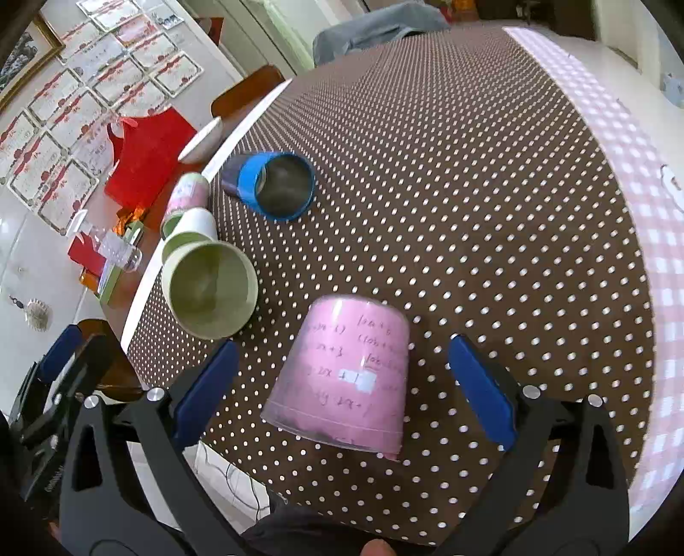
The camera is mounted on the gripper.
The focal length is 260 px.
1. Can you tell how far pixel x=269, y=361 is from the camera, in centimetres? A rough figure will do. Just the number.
19
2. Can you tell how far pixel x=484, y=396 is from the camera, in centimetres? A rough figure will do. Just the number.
7
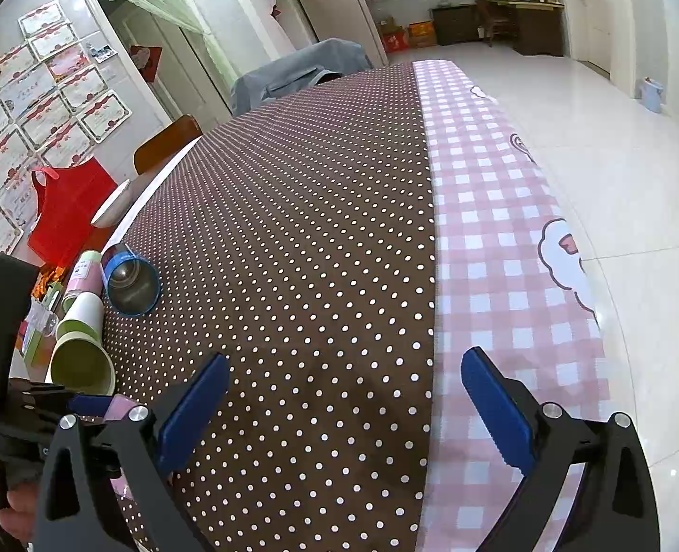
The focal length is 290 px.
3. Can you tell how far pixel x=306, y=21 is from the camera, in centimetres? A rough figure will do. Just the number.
245
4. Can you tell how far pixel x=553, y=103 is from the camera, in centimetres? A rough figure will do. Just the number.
138
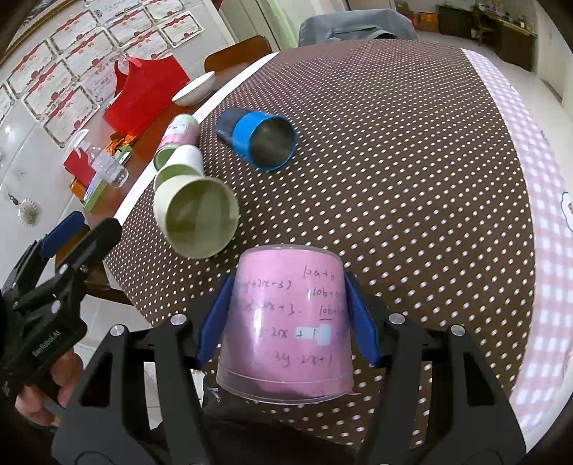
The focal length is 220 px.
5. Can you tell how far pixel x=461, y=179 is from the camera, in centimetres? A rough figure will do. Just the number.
17
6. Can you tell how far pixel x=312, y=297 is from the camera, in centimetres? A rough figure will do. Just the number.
9
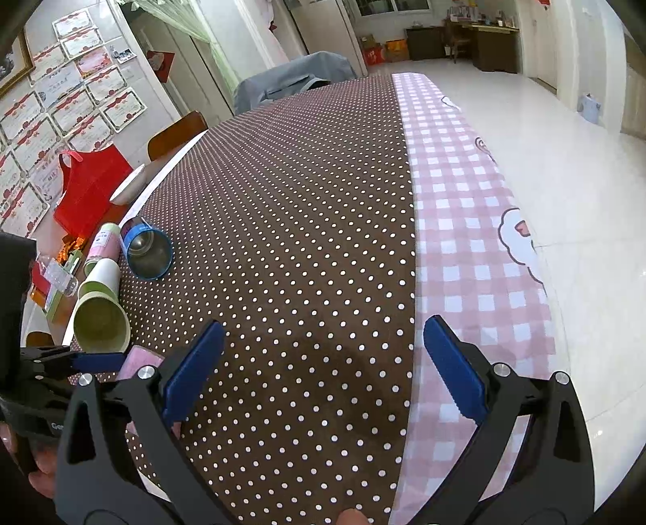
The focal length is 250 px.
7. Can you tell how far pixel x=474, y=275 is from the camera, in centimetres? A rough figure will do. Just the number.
15
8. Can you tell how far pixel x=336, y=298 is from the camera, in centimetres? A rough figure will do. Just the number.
18
